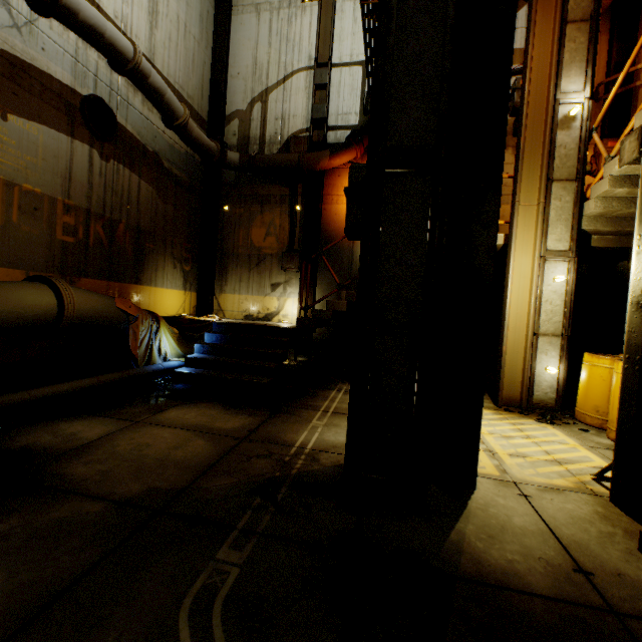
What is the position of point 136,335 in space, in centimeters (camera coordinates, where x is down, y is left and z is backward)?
(29, 361, -630)

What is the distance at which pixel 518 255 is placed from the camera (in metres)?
6.31

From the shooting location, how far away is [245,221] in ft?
33.8

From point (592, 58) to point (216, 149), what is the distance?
8373 mm

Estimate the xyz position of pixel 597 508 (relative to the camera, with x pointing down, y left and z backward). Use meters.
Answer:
(1.71, -2.53, -2.94)

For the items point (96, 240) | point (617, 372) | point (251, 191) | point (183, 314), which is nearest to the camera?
point (617, 372)

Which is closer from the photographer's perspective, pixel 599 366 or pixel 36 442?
pixel 36 442

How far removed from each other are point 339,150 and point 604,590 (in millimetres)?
9588

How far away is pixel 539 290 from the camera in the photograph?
625 cm

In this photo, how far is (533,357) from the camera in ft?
20.6

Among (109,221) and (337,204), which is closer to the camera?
(109,221)

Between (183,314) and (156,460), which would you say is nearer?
(156,460)

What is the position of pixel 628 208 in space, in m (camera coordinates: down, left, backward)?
(-2.04, -5.54, -5.79)

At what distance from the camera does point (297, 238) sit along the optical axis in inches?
392

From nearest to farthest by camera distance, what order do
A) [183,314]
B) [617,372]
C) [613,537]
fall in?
[613,537]
[617,372]
[183,314]

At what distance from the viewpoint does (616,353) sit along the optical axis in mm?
7820

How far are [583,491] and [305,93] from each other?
1136cm

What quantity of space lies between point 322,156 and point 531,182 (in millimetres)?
5248

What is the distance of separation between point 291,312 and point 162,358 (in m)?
4.08

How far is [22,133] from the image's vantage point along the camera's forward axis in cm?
528

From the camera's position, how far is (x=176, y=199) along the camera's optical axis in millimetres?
9086

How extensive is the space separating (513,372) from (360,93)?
8780 millimetres

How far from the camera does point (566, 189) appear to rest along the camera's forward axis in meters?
6.20
